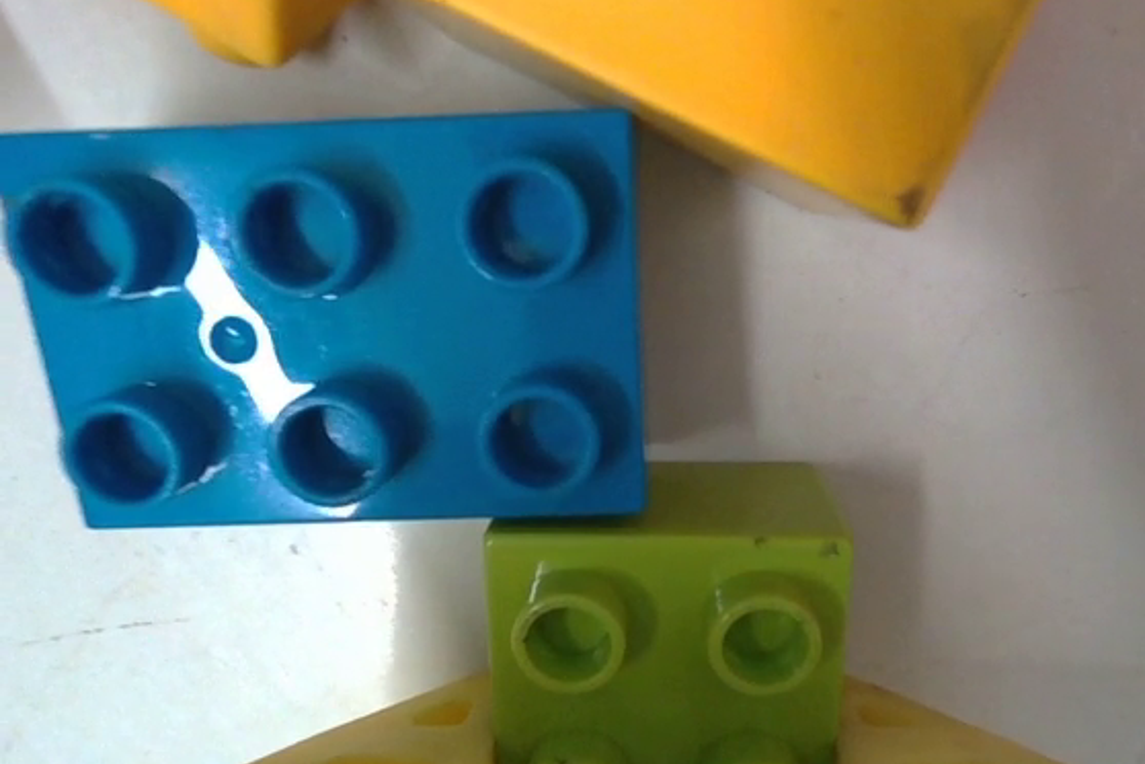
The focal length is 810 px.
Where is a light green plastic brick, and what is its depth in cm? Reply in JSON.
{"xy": [667, 639], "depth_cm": 7.0}
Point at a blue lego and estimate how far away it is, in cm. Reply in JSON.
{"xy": [321, 321], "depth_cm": 6.2}
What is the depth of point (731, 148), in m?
0.052
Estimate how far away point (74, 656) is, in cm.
9.2
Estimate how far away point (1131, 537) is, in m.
0.089
